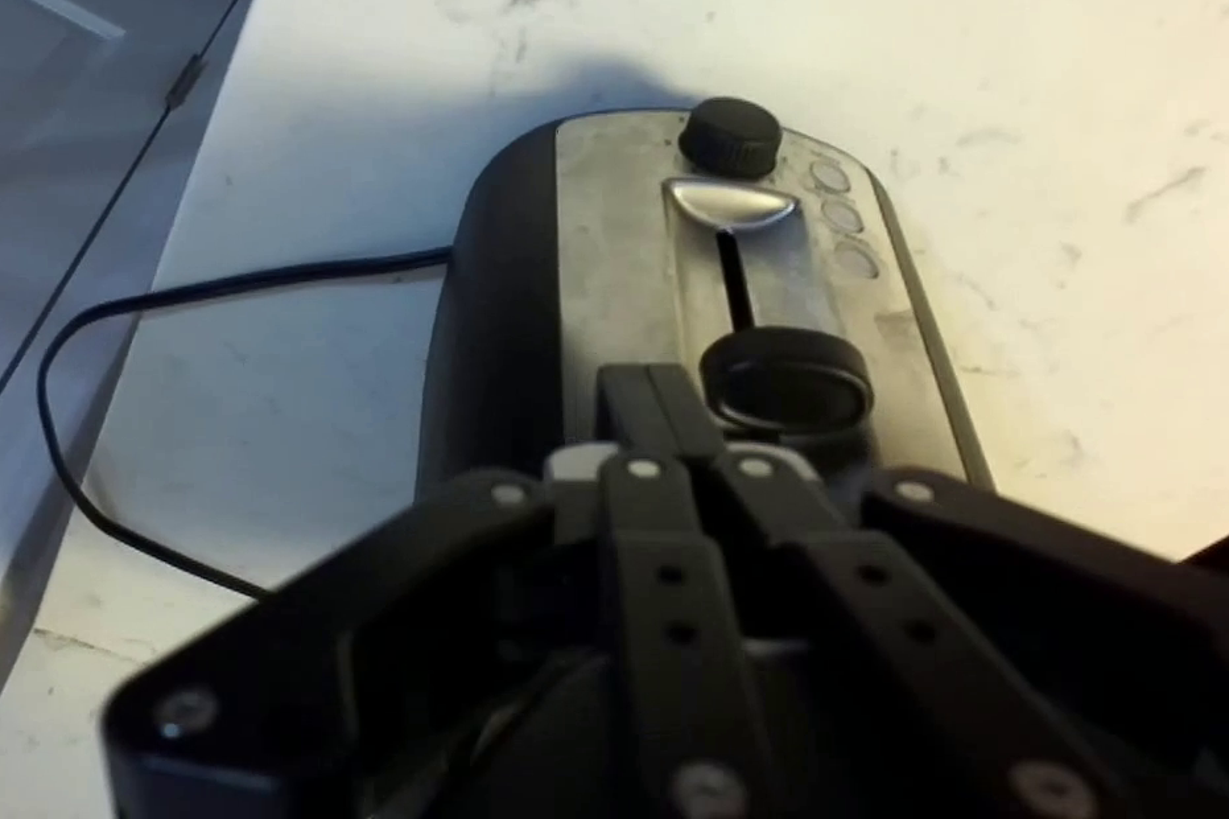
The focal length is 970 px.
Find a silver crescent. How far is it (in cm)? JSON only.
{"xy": [735, 204], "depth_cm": 27.8}
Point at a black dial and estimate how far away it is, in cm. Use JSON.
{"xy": [733, 138], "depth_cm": 27.9}
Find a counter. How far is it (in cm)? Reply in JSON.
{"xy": [1142, 198], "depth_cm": 34.3}
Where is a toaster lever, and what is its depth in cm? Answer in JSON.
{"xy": [787, 378], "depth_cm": 22.1}
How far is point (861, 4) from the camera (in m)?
0.299
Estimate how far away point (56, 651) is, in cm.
59.7
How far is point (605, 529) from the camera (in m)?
0.111
